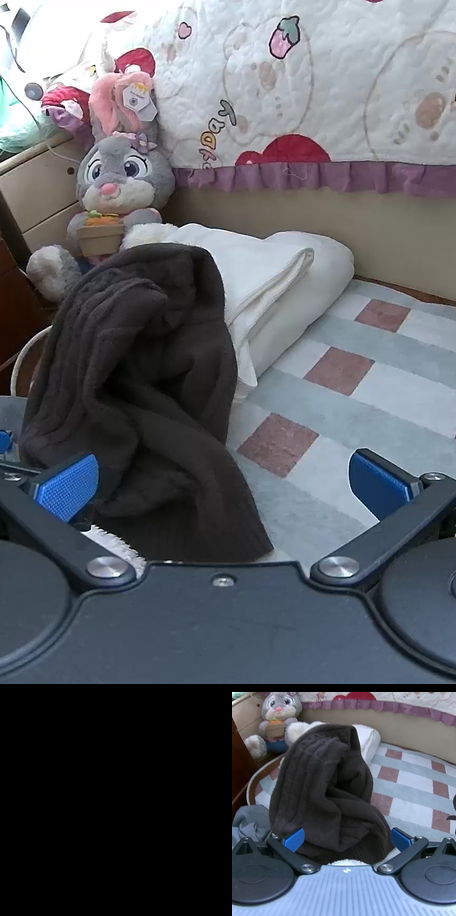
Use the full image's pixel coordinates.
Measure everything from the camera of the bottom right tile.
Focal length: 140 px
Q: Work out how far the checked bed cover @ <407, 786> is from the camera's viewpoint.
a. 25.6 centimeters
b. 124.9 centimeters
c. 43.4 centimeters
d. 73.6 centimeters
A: c. 43.4 centimeters
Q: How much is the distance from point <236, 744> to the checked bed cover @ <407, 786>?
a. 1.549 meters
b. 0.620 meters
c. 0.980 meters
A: b. 0.620 meters
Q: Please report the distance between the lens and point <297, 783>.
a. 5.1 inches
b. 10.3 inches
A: b. 10.3 inches
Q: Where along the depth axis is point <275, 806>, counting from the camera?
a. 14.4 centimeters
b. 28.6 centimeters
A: b. 28.6 centimeters
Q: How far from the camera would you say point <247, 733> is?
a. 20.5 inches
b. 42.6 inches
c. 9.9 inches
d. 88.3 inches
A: a. 20.5 inches
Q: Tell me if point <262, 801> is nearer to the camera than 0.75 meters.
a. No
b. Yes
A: b. Yes
